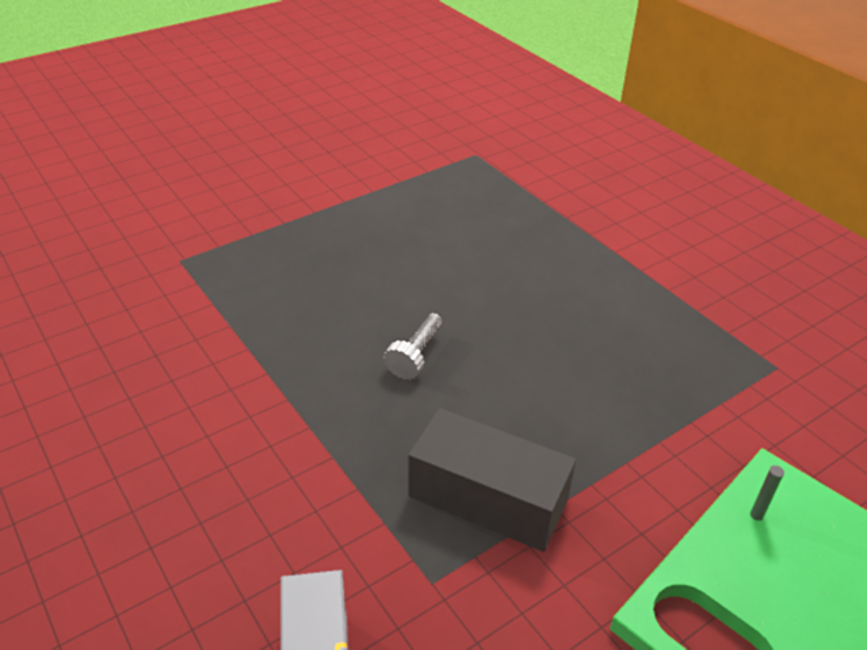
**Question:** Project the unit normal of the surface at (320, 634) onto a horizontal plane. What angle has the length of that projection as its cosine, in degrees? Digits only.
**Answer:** 90

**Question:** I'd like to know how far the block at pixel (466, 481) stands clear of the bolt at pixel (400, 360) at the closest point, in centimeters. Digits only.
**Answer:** 4

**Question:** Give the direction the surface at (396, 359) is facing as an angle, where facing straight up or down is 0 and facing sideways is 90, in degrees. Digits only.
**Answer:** 90

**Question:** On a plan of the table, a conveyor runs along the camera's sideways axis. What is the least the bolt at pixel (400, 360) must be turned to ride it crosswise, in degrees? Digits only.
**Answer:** 26

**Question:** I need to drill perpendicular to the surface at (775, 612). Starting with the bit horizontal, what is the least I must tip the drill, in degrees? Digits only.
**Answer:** 90

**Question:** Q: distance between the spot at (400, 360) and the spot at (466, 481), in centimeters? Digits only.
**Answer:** 9

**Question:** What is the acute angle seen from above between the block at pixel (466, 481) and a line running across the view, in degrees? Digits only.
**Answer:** 26

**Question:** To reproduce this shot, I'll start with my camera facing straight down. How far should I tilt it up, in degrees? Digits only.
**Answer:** 48

